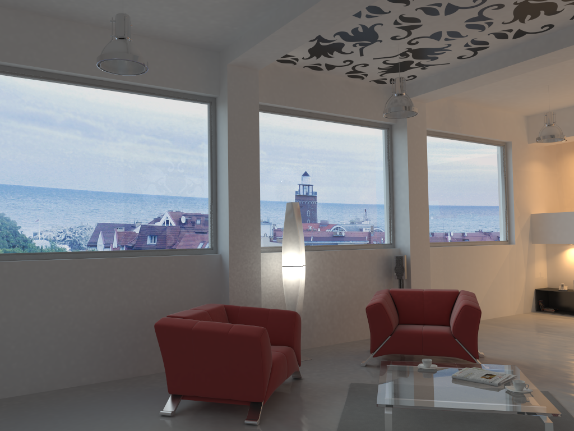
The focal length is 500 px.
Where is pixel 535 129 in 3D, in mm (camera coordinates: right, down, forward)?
(4426, -1535, 8870)

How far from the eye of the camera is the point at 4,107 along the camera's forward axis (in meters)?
4.60

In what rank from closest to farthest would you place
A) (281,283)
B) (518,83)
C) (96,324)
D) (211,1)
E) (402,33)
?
(211,1) < (96,324) < (402,33) < (281,283) < (518,83)

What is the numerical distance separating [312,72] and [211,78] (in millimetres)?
1448

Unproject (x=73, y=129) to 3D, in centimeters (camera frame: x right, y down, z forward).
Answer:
(-211, -85, 492)

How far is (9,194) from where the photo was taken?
181 inches

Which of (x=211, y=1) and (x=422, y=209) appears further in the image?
(x=422, y=209)

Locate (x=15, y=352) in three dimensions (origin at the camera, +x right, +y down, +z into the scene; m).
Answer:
(-2.43, 1.22, 4.44)

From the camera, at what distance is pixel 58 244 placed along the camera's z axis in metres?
4.79

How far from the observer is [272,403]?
4140 millimetres

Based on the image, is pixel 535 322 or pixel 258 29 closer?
pixel 258 29

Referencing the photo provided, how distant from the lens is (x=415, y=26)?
16.6 feet

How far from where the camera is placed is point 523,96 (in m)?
7.70

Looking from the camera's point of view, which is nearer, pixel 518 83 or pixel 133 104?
pixel 133 104

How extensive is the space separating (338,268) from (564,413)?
3.18m

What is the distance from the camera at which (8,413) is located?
3995 millimetres

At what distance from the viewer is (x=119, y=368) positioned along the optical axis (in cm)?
493

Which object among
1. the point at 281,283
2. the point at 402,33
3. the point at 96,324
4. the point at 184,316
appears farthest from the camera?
the point at 281,283

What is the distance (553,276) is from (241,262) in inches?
253

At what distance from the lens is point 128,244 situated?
5158 mm

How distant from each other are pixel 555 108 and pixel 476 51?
11.7 ft

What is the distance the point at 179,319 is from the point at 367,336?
11.1 ft

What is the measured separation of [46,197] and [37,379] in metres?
1.68
